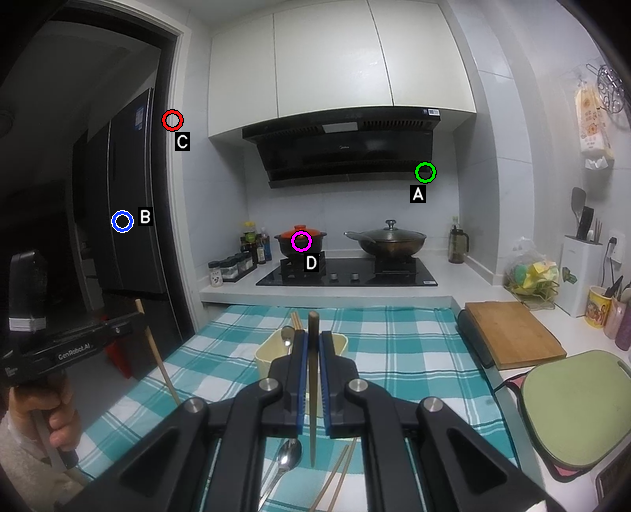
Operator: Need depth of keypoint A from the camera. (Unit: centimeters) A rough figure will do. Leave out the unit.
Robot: 108
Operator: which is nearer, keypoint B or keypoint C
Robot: keypoint C
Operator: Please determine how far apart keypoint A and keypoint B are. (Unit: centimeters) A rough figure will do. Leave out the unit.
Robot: 161
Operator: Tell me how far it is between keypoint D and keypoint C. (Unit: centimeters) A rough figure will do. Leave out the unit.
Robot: 81
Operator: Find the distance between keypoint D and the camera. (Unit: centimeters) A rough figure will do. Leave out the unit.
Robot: 109
